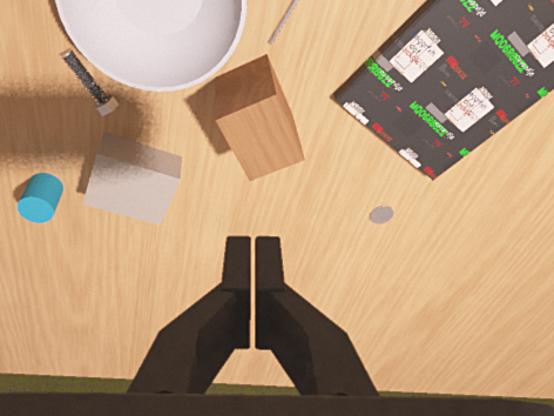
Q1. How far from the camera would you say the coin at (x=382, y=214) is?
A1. 0.464 meters

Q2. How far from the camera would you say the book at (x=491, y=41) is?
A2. 0.345 meters

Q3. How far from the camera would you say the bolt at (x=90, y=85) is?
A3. 0.330 meters

